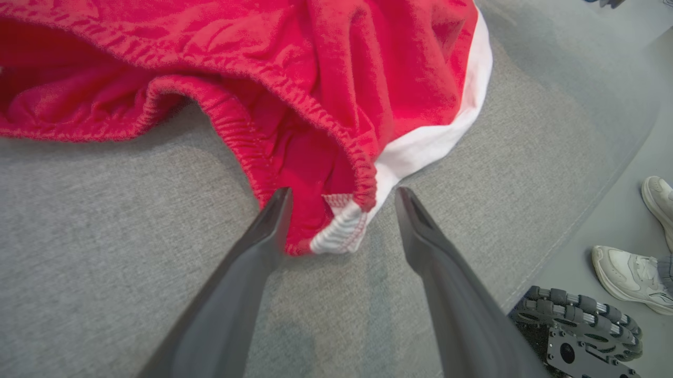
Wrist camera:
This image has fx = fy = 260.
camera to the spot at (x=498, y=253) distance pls approximately 14.9 centimeters
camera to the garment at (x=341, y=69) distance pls approximately 11.1 centimeters
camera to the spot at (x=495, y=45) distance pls approximately 22.1 centimeters
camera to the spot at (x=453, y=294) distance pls approximately 6.4 centimeters
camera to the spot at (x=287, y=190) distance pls approximately 9.4 centimeters
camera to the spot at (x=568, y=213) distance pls approximately 17.8 centimeters
